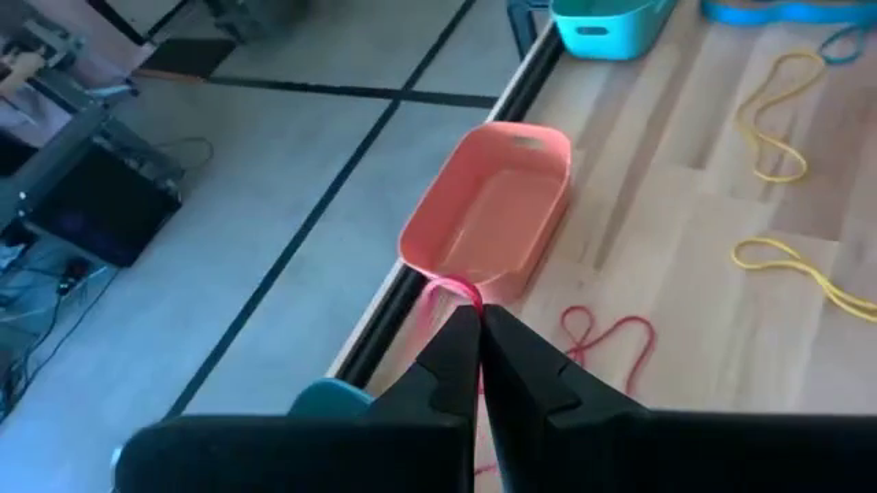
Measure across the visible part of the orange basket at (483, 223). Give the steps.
Real size ~ 11.0 cm
Edges: (439, 176), (551, 232)
Size in pixels = sqrt((551 - 439)**2 + (232 - 176)**2) = 125 px
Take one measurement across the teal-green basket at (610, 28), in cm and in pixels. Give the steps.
Real size ~ 9.7 cm
Edges: (559, 30), (659, 30)
Size in pixels = 659 - 559 = 100 px
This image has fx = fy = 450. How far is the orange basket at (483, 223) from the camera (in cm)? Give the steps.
Depth = focal length * real size / size in pixels = 450 * 11.0 / 125 = 39.6 cm
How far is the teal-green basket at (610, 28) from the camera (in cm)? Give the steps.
Depth = focal length * real size / size in pixels = 450 * 9.7 / 100 = 43.6 cm
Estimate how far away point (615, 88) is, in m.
0.441
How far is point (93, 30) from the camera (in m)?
3.922
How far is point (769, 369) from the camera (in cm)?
26.9
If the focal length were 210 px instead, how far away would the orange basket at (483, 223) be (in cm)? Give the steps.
Depth = focal length * real size / size in pixels = 210 * 11.0 / 125 = 18.5 cm
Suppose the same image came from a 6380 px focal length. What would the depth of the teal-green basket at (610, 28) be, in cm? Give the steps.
Depth = focal length * real size / size in pixels = 6380 * 9.7 / 100 = 618.9 cm
